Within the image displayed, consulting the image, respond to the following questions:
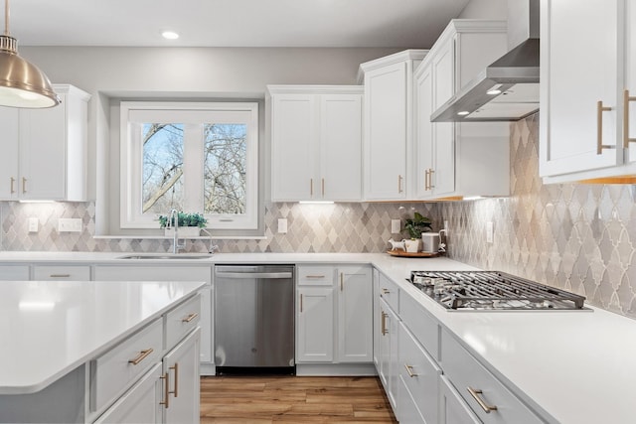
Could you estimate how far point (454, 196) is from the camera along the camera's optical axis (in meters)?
2.57

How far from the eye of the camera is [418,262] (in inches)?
130

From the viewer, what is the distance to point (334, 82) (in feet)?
13.1

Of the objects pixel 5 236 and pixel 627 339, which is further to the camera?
pixel 5 236

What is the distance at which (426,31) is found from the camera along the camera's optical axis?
3.70 metres

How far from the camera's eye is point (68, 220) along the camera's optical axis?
4.04 meters

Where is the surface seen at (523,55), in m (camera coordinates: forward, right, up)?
(1.80, 0.82, 0.63)

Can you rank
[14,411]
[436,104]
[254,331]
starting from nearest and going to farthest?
[14,411], [436,104], [254,331]

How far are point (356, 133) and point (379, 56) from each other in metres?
0.81

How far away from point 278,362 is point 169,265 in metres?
1.12

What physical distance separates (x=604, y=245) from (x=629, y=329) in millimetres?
383

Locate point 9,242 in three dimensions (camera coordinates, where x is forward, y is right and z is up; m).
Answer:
(4.05, -2.77, -0.28)

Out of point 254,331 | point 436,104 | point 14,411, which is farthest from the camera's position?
point 254,331

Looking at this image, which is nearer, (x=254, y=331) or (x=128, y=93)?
(x=254, y=331)

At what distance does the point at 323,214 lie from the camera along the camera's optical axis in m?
4.04

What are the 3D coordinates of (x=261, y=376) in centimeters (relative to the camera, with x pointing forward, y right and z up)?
(348, -43, -127)

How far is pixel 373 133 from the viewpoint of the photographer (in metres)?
3.56

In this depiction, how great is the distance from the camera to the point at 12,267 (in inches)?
135

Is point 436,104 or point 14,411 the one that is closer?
point 14,411

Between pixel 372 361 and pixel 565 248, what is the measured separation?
1.89 metres

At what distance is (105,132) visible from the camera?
13.7 ft

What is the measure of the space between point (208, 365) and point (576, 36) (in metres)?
3.21

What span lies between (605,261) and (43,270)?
3.63 m
